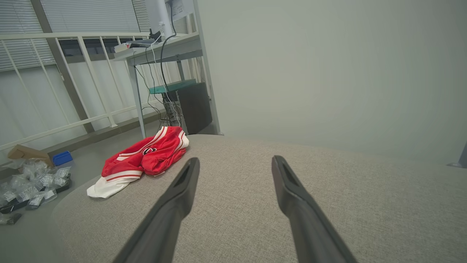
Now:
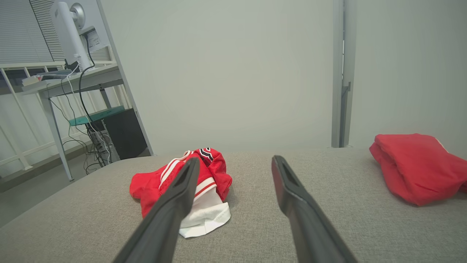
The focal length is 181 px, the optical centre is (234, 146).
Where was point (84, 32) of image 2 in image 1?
[169, 0]
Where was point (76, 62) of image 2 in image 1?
[159, 32]
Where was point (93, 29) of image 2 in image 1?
out of view
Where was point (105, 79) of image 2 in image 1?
[185, 49]
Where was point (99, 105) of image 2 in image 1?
[174, 76]
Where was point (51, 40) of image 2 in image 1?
[139, 9]
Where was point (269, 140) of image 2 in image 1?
[365, 138]
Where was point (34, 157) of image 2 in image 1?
[119, 118]
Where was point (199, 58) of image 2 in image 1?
[293, 25]
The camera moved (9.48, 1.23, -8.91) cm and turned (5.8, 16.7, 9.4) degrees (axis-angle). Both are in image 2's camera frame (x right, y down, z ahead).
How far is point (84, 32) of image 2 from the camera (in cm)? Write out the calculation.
Same point in image 1: (169, 0)
Lens distortion: too large to triangulate
Estimated depth: about 101.5 cm
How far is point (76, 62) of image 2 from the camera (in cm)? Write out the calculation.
Same point in image 1: (159, 32)
Lens distortion: too large to triangulate
Estimated depth: about 107.7 cm
